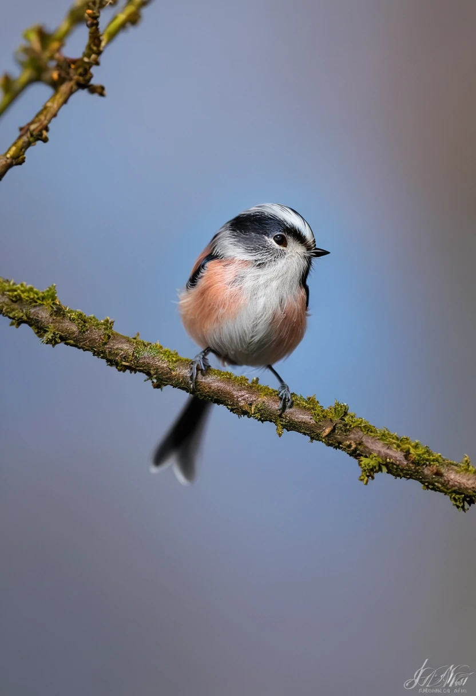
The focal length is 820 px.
<question>Tell me how far into the scene the small bird sits, measured from the camera. Reply in plain English.</question>
<answer>Looking through the camera, the small bird is about 30.0 cm away.</answer>
<question>As seen in the photo, which lies farther from the camera: the spot at pixel <380, 446> or the spot at pixel <188, 462>? Reply in plain English.</question>
<answer>In terms of distance to the camera, between the spot at pixel <380, 446> and the spot at pixel <188, 462> the larger belongs to the spot at pixel <188, 462>.</answer>
<question>I'd like the distance from the camera to the spot at pixel <241, 296>. Reply in plain English.</question>
<answer>Measured from the camera, the spot at pixel <241, 296> is 29.9 cm away.</answer>
<question>Give me the depth of the spot at pixel <244, 328>. Reply in plain English.</question>
<answer>From where the picture was taken, the spot at pixel <244, 328> is about 30.4 cm away.</answer>
<question>Please compute the straight-line distance between the small bird @ <244, 309> and the spot at pixel <380, 446>. Reply in plain English.</question>
<answer>Straight-line distance, the small bird @ <244, 309> to the spot at pixel <380, 446>: 8.0 cm.</answer>
<question>What's the straight distance from the spot at pixel <188, 462> over to the spot at pixel <244, 328>? Reply in plain English.</question>
<answer>Measured in 3D, the distance from the spot at pixel <188, 462> to the spot at pixel <244, 328> is 7.7 cm.</answer>
